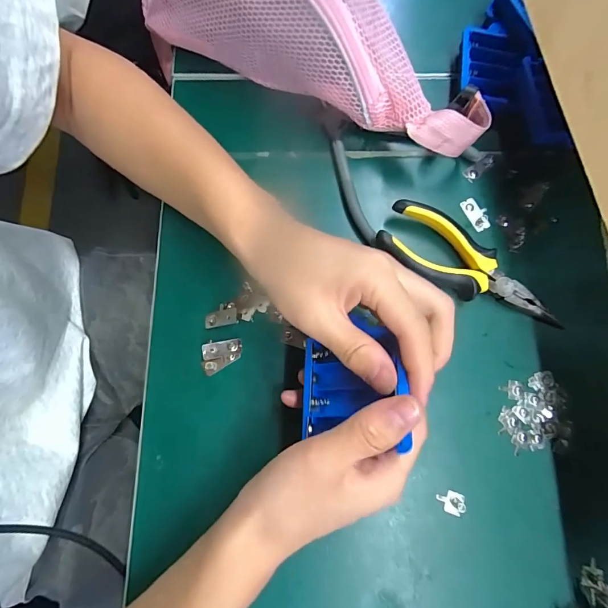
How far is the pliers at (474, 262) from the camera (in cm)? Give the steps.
Edges: (394, 203), (562, 328)
Physical size across the view ≈ 16.4 cm
Size in the image = sqrt((562 - 394)^2 + (328 - 203)^2) = 209 px
Focal length ≈ 370 px
Distance = focal length * physical size / size in the image = 370 * 16.4 / 209 = 29.0 cm
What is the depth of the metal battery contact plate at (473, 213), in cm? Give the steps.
Edges: (467, 198), (486, 229)
Physical size across the view ≈ 3.0 cm
Size in the image = sqrt((486 - 467)^2 + (229 - 198)^2) = 36 px
Distance = focal length * physical size / size in the image = 370 * 3.0 / 36 = 30.8 cm
